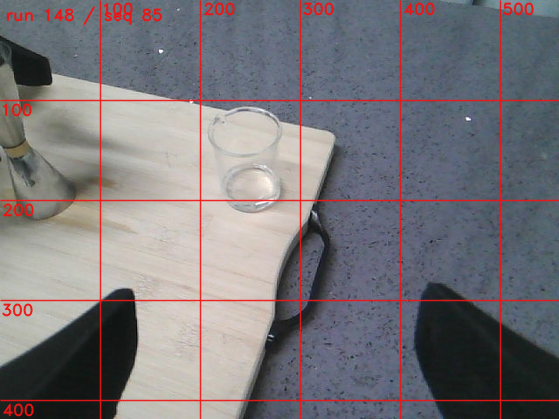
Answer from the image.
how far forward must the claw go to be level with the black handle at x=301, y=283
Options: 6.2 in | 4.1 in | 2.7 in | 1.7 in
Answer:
6.2 in
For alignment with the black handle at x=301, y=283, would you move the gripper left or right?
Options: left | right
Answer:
right
